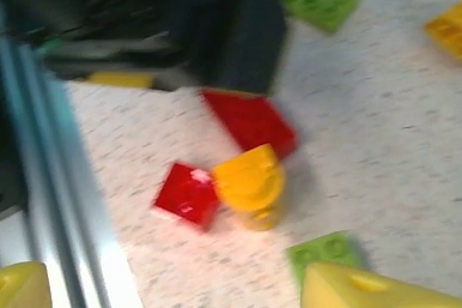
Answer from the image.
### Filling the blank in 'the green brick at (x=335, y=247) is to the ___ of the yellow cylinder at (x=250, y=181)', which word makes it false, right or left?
left

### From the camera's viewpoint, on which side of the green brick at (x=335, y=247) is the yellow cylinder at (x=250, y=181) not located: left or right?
right

